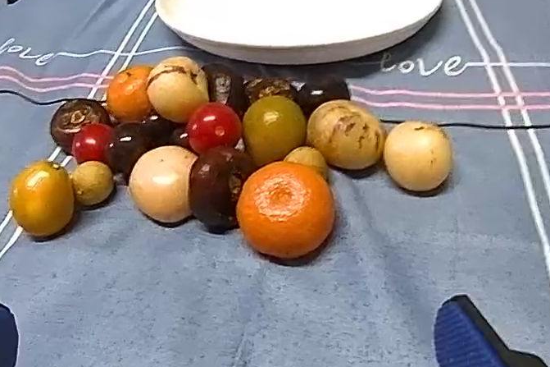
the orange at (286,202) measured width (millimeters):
46
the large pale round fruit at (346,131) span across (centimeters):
4
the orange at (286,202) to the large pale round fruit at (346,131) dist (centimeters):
6
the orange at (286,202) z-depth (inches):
9
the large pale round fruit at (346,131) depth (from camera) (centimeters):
26
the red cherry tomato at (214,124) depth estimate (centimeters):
27
